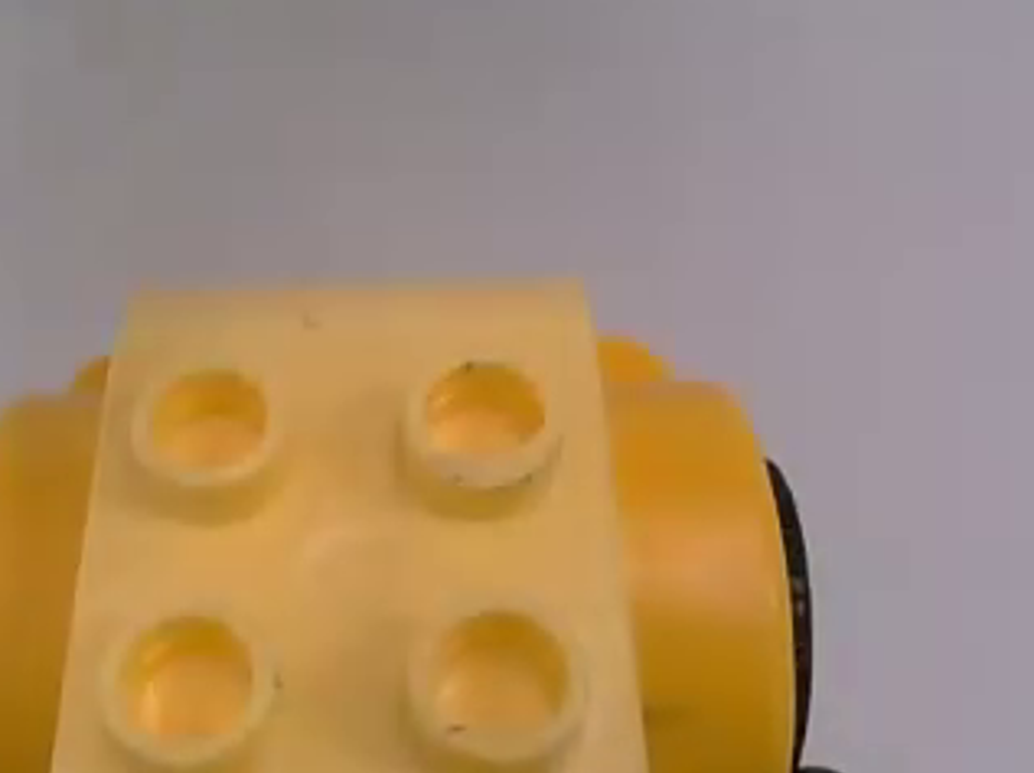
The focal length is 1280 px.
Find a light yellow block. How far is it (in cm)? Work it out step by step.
Pixel: (353, 640)
Endpoints: (83, 569), (621, 569)
Size in pixels = 621 - 83 = 538 px
Real size: about 3.1 cm
Depth = focal length * real size / size in pixels = 1280 * 3.1 / 538 = 7.4 cm
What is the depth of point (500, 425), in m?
0.078
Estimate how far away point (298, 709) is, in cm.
6.8
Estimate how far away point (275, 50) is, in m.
0.158
